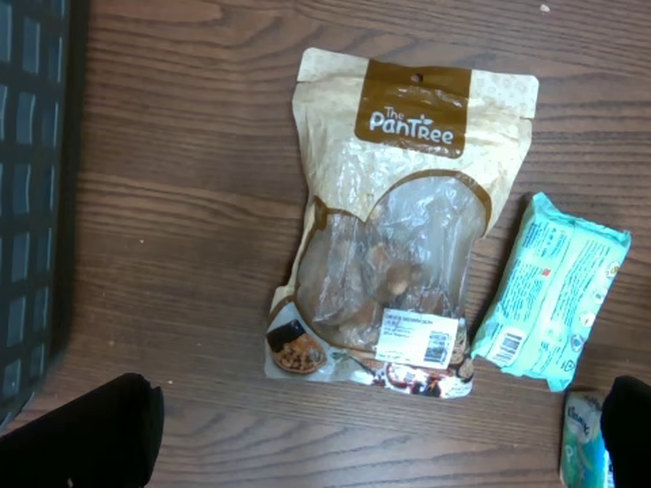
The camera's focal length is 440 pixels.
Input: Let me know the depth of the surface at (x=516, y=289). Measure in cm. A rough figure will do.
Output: 28 centimetres
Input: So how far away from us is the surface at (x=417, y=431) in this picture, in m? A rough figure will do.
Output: 0.33 metres
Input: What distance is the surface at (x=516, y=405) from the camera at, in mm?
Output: 320 millimetres
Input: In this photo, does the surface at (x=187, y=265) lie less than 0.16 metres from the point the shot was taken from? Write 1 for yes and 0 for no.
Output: 0
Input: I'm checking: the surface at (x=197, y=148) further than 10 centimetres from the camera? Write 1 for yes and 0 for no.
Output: 1
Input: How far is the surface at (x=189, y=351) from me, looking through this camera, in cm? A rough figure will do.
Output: 33 centimetres
